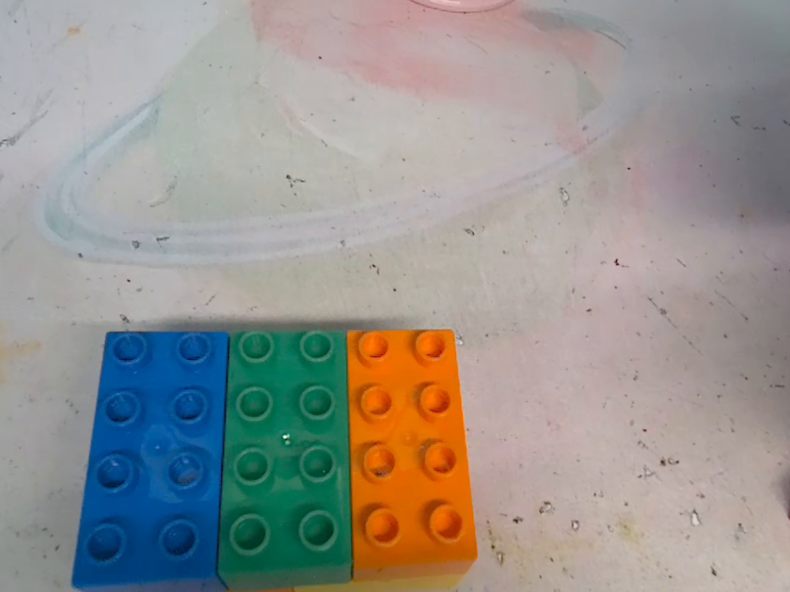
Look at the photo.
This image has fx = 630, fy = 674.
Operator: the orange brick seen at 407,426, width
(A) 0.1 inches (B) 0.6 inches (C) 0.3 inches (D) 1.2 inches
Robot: D
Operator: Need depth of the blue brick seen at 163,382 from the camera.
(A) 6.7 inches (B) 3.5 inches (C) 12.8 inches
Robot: A
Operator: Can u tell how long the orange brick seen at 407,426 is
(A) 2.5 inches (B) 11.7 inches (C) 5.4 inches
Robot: A
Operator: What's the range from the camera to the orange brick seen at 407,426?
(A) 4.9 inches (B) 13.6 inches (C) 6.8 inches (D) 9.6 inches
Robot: C
